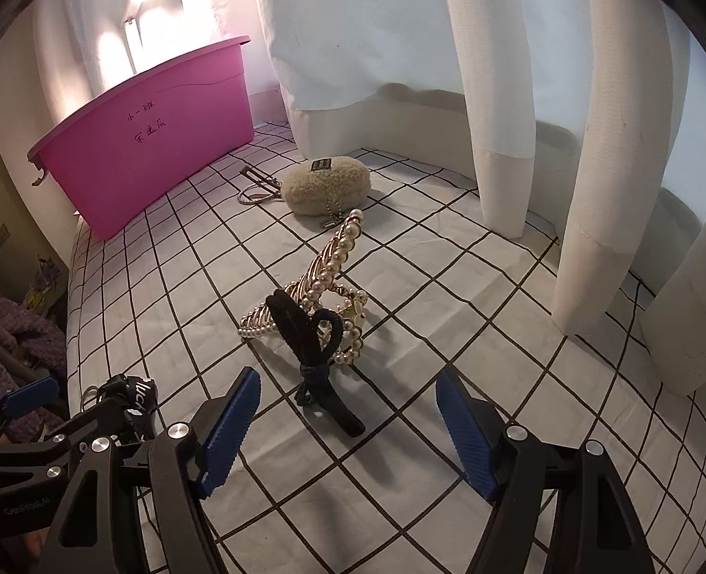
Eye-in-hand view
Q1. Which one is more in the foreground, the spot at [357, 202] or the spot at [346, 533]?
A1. the spot at [346, 533]

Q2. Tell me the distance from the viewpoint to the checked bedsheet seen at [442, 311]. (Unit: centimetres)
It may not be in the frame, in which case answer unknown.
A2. 17.2 cm

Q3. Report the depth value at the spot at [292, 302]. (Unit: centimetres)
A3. 13.0 cm

